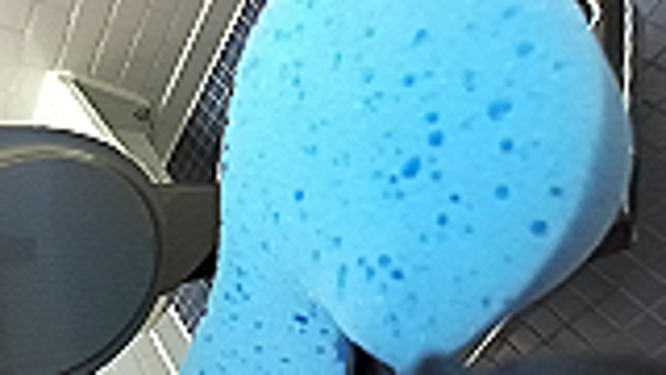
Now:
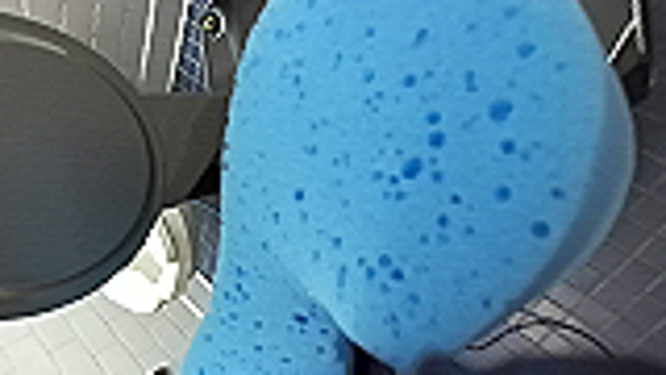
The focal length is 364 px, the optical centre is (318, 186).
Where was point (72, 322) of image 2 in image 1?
hidden
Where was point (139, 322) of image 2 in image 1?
hidden
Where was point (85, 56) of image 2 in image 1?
[120, 172]
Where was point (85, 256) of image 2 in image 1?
[73, 356]
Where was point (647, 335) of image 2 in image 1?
out of view
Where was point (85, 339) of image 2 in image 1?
hidden
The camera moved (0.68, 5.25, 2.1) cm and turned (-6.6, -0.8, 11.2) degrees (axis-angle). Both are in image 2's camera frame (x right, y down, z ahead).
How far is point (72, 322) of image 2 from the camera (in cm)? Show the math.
Same point in image 1: hidden, so can't triangulate
Estimated depth ~ 107.6 cm
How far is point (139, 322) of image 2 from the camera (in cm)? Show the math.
Same point in image 1: hidden, so can't triangulate
Estimated depth ~ 110.6 cm
